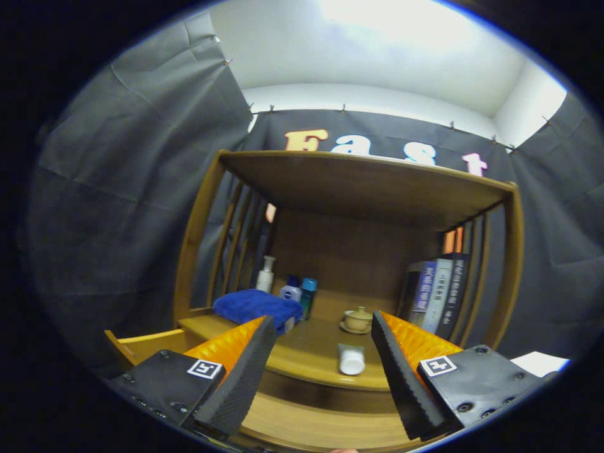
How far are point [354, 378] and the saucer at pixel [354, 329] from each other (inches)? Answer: 9.3 inches
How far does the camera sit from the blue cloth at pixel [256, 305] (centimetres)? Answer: 42.4 centimetres
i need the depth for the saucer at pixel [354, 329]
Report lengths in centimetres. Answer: 45.6 centimetres
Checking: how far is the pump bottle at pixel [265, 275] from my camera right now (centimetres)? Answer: 59.9 centimetres
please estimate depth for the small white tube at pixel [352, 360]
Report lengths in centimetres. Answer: 25.3 centimetres
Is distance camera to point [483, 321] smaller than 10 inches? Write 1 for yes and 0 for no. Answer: 0
